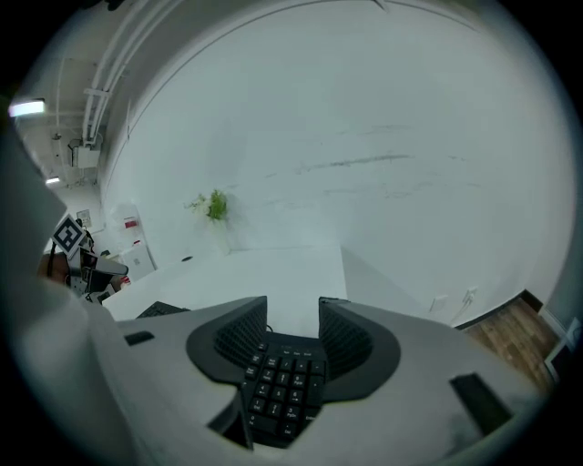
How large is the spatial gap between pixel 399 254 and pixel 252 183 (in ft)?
2.23

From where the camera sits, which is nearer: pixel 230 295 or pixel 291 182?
pixel 230 295

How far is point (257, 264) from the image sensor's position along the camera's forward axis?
1.655ft

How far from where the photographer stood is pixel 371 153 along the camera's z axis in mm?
411

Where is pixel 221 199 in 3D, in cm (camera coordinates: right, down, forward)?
(-32.0, -13.7, 57.9)

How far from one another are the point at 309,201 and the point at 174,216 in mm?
900

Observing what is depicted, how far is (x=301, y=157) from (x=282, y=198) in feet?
0.58

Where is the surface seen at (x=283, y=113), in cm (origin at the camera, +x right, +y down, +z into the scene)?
(-3.3, -45.8, 44.4)

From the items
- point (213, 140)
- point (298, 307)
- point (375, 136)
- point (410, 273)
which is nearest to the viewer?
point (298, 307)

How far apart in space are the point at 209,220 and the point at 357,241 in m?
0.64

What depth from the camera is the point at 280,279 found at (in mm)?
386

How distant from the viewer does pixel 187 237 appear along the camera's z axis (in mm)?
774

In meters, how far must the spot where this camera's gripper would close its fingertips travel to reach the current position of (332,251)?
0.42

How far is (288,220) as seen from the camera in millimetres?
560

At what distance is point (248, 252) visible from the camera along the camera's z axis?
2.054 feet

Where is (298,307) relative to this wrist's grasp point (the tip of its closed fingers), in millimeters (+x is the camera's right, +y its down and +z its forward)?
(20, 115, 168)

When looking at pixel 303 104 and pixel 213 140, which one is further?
pixel 213 140

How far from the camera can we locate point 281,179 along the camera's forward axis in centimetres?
52.2

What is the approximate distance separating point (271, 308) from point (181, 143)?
972 mm

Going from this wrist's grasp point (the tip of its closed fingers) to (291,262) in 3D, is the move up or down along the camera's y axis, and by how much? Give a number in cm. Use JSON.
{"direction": "down", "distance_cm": 6.2}

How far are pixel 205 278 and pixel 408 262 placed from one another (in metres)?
0.82

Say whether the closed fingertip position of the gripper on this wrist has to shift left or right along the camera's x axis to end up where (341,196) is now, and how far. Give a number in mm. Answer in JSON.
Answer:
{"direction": "right", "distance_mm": 187}

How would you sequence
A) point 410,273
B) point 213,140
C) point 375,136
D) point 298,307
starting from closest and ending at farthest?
1. point 298,307
2. point 375,136
3. point 410,273
4. point 213,140

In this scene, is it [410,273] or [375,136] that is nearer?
[375,136]

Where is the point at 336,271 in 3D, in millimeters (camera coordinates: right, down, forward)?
(126, 119, 370)

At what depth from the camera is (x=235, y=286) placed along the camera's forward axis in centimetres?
39.2

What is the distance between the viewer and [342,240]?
1.718 feet
